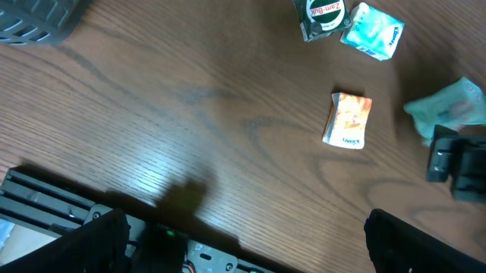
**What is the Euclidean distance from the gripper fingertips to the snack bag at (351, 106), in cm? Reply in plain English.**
Looks like 29.3 cm.

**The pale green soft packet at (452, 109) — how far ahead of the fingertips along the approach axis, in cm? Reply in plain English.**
The pale green soft packet at (452, 109): 24.7 cm.

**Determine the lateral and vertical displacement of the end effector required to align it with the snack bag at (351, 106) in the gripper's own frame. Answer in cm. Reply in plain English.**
The in-plane displacement from the gripper axis to the snack bag at (351, 106) amounts to 14.7 cm to the right and 3.8 cm down.

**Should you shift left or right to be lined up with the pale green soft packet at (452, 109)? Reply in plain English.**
Pretty sure it's right.

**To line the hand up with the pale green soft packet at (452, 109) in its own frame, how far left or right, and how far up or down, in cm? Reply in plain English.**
Move the gripper 28.6 cm to the right and 4.1 cm down.

